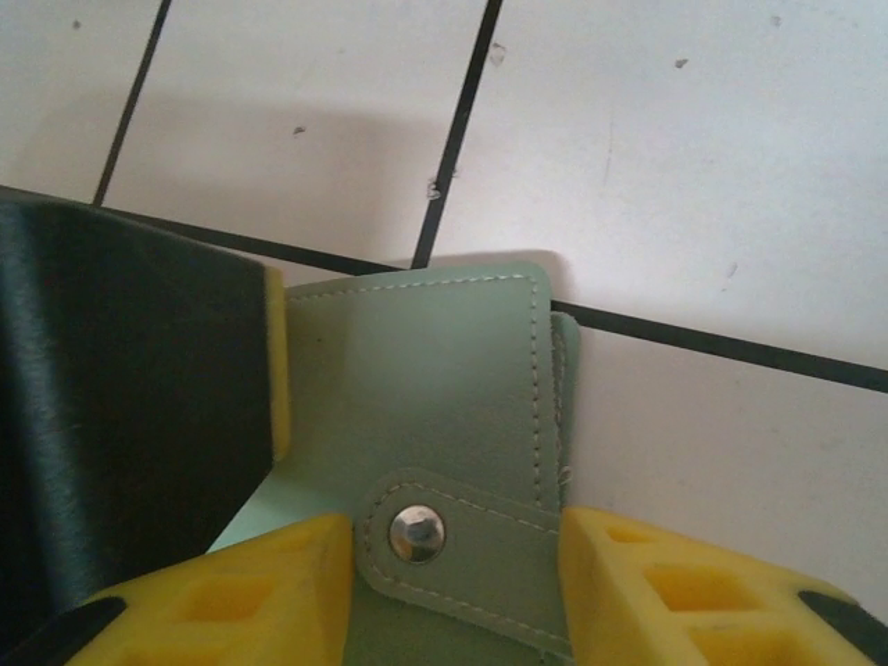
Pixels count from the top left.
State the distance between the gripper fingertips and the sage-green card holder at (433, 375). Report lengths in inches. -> Looks like 1.2 inches.
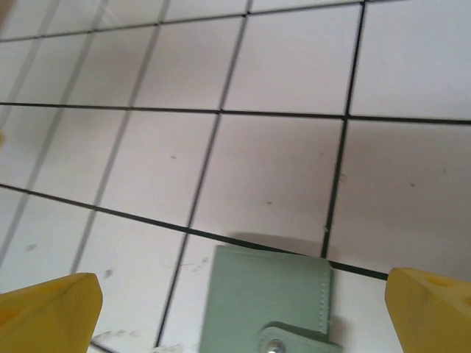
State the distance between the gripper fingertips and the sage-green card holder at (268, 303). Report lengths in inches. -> Looks like 3.9 inches.
